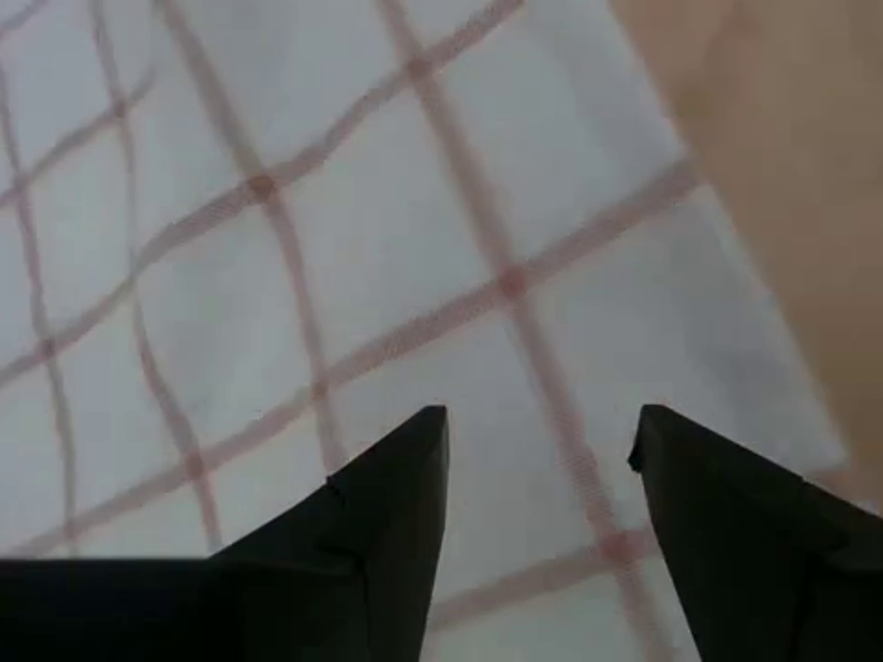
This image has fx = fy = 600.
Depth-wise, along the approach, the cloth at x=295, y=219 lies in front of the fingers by 83 mm.
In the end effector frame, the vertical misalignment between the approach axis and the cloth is 25 mm up.
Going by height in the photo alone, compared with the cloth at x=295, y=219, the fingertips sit lower.
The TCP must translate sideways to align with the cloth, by 70 mm left.
